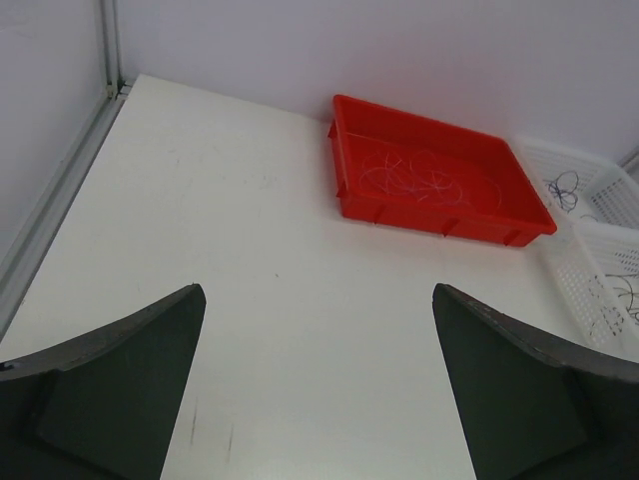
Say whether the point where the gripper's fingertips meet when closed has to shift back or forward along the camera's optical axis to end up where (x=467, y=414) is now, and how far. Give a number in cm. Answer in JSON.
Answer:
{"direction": "back", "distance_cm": 3.5}

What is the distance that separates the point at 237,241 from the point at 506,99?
0.658 metres

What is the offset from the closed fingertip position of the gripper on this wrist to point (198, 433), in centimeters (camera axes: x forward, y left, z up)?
(27.7, 12.0, -18.4)

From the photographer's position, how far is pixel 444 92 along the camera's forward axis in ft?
2.657

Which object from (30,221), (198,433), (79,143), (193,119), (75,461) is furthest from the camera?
(193,119)

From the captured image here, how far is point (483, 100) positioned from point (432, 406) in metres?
0.644

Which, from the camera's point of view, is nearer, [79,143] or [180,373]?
[180,373]

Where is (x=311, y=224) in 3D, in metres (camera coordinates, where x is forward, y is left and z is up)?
(0.657, -0.001, 0.041)

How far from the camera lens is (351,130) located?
2.753 feet

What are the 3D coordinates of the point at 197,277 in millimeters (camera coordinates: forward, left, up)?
(539, 155, -39)

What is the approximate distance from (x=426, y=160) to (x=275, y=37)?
1.318ft

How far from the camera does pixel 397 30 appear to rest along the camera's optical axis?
0.712m

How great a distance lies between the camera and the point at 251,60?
757 millimetres

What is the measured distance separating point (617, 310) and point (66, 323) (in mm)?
808

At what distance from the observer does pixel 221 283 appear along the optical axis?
543 mm

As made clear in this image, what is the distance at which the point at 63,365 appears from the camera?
0.075 m

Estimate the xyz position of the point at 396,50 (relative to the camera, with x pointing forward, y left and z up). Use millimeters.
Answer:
(741, -168, 381)

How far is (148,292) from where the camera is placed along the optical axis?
505 millimetres

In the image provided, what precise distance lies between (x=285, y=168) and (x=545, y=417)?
683mm

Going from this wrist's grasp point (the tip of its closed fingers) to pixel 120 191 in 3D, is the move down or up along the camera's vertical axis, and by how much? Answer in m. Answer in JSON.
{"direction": "up", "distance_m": 0.104}

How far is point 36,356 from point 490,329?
0.339ft

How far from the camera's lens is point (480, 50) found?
0.739m

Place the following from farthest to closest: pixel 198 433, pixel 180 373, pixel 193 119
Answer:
1. pixel 193 119
2. pixel 198 433
3. pixel 180 373

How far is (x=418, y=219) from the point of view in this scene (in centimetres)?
68.6

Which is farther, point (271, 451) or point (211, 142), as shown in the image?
point (211, 142)

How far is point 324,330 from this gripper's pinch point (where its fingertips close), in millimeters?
407

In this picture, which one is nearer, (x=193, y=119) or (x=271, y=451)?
(x=271, y=451)
